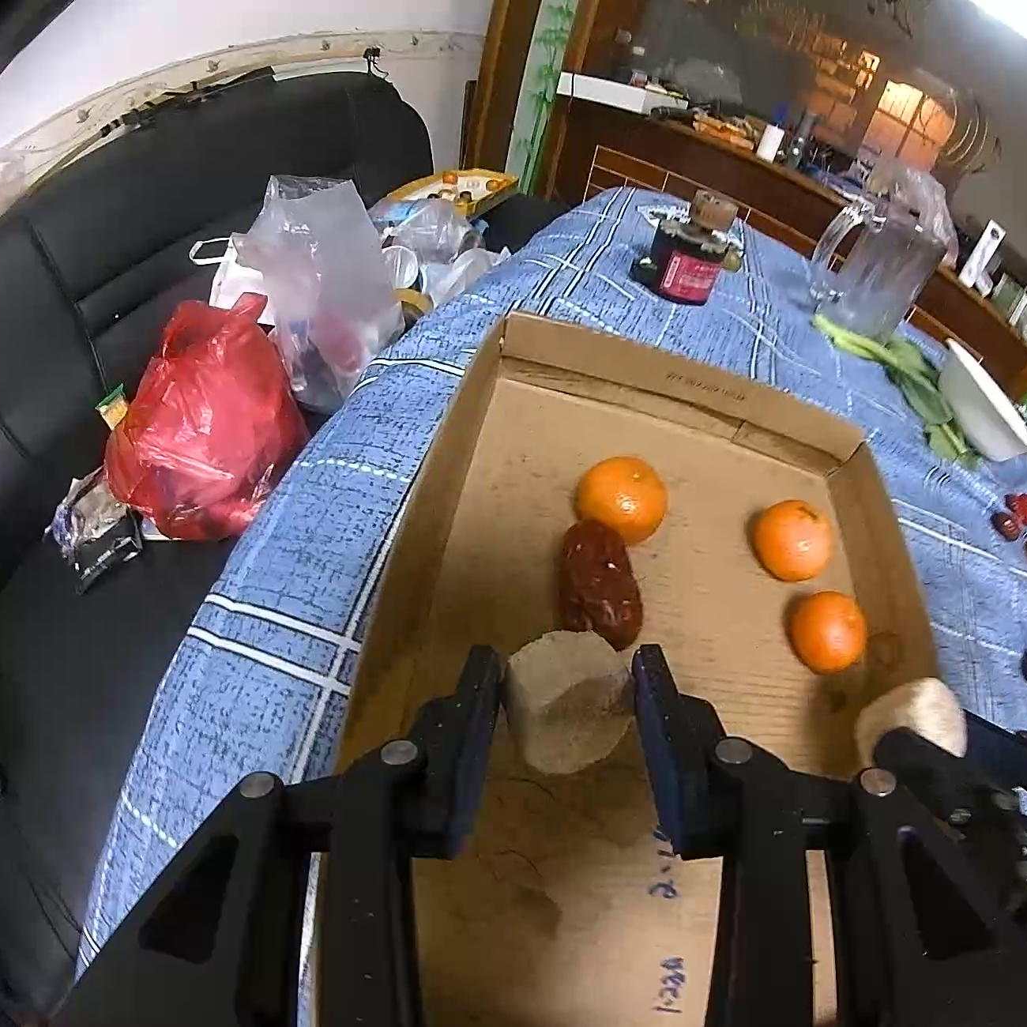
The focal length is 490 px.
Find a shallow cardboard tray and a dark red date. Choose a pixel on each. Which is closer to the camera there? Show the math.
Shallow cardboard tray: at (671, 379), depth ≈ 21.9 cm
Dark red date: at (600, 581), depth ≈ 15.1 cm
Comparison: 15.1 < 21.9
Answer: dark red date
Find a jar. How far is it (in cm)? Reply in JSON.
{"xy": [688, 264], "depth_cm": 31.1}
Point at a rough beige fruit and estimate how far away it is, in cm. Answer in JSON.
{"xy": [569, 724], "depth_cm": 10.9}
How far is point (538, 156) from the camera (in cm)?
96.4
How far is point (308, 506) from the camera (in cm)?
16.8
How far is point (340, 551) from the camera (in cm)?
16.0
